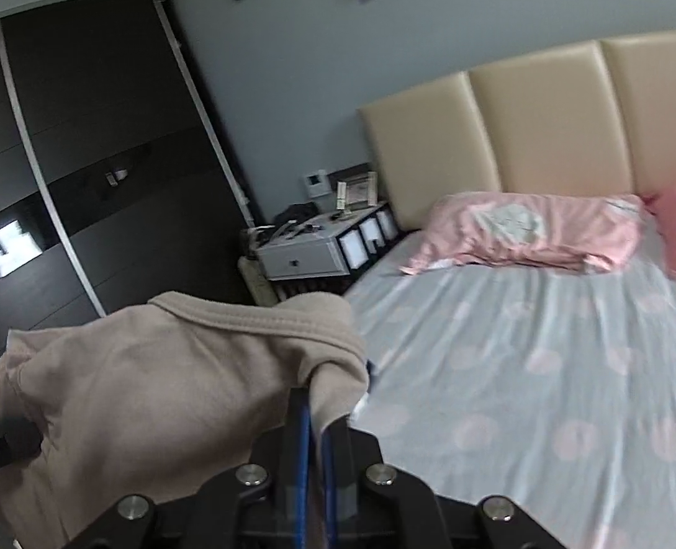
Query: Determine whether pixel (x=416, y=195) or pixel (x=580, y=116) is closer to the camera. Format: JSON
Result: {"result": "pixel (x=580, y=116)"}
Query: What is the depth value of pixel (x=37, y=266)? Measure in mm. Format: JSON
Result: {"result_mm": 1170}
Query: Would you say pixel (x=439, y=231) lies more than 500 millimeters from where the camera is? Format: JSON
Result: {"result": true}
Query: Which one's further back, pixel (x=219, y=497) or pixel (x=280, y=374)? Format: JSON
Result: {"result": "pixel (x=280, y=374)"}
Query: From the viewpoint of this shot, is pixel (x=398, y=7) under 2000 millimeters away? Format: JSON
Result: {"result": true}
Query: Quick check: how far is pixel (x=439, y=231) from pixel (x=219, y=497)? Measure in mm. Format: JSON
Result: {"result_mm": 1117}
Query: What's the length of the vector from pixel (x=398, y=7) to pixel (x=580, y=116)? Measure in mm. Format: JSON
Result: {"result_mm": 741}
